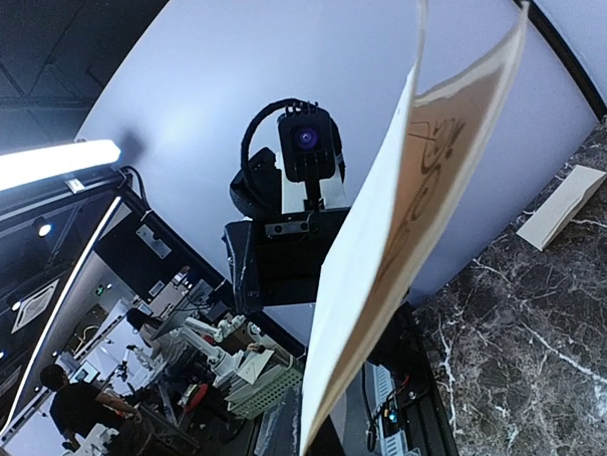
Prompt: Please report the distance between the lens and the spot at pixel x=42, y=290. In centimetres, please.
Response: About 381.3 centimetres.

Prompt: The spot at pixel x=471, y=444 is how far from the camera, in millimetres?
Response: About 375 millimetres.

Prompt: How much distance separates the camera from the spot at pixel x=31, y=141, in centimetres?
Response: About 257.1 centimetres.

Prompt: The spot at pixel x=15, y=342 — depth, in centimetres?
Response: About 351.2 centimetres.

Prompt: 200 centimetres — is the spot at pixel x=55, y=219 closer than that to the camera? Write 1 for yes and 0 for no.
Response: 0

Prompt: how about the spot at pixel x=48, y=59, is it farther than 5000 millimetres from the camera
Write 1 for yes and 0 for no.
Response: 0

